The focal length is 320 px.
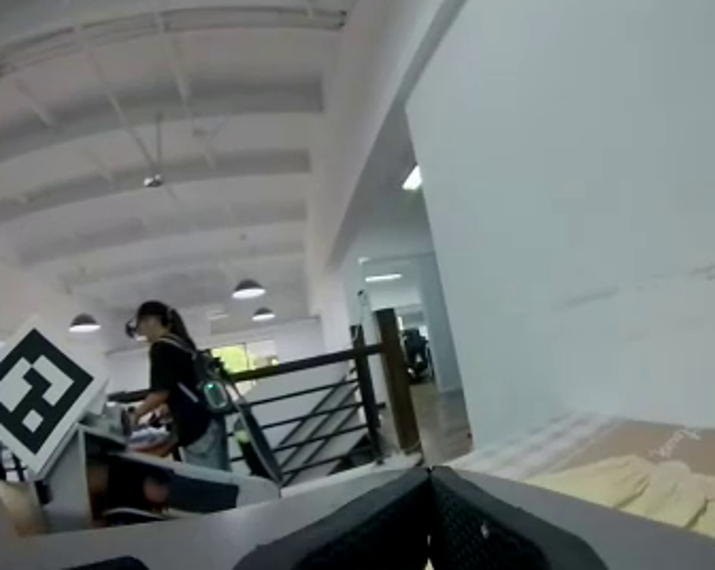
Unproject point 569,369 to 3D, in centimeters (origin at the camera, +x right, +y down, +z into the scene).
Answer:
(51.8, 20.6, 66.5)

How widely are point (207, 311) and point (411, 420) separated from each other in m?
4.565

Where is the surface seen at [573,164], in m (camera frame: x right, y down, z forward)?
(0.473, -0.286, 0.603)

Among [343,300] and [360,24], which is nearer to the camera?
[360,24]

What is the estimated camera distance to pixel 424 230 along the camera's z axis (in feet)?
15.868

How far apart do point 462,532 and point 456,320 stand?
1.199m

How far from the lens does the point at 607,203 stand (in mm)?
529

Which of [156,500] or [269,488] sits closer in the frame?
[156,500]

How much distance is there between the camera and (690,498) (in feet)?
0.688

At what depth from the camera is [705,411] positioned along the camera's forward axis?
32.8 cm

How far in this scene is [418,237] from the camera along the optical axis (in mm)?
4837

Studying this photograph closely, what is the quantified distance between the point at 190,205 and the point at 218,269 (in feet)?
3.845

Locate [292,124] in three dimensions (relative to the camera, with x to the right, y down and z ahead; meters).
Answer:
(-0.784, -1.831, 3.583)

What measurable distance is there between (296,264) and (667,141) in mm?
5097

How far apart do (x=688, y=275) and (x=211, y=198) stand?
5.202 m

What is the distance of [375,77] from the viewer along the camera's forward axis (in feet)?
5.445

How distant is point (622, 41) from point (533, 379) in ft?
2.850

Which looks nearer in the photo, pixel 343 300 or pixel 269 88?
pixel 269 88

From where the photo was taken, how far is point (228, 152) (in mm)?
3863

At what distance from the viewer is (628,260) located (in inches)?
19.37

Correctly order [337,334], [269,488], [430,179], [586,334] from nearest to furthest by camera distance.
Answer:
[269,488]
[586,334]
[430,179]
[337,334]

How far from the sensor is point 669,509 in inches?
8.51

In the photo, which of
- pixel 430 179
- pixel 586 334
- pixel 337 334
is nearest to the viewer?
pixel 586 334
